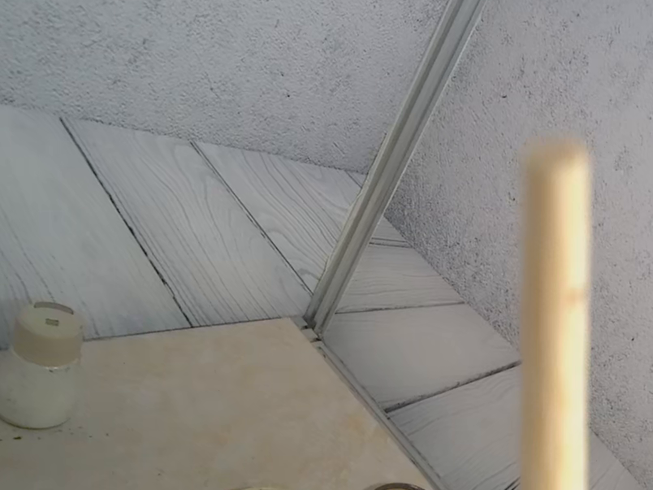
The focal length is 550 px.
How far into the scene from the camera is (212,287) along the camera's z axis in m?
0.859

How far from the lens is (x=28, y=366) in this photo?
0.623 metres

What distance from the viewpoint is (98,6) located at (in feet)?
1.985

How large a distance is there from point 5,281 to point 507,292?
1.829ft

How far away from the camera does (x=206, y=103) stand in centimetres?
71.1

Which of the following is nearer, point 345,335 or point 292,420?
point 292,420

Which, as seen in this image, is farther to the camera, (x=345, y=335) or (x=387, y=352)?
(x=345, y=335)

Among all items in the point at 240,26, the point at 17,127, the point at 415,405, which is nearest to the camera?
the point at 17,127

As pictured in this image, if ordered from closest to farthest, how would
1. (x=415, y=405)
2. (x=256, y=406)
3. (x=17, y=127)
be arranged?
(x=17, y=127), (x=256, y=406), (x=415, y=405)

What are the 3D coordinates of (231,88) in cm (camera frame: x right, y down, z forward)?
(-8.8, -15.2, 71.5)

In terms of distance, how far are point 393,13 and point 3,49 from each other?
15.39 inches

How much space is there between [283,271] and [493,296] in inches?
12.97

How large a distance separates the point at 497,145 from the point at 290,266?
362 mm

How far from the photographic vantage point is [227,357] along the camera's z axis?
834mm

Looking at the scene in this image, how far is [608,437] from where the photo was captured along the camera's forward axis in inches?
25.02

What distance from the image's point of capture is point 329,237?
933 millimetres

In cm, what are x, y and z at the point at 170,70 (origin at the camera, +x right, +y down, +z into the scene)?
(-13.6, -15.2, 67.0)

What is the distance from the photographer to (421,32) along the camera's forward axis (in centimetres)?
80.2

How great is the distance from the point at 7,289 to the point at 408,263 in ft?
1.505

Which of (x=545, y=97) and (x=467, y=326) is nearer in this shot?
(x=545, y=97)

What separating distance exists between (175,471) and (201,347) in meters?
0.201

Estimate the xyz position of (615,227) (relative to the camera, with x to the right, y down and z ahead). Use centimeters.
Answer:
(35.7, -3.1, 63.7)

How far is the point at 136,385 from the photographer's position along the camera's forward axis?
738mm
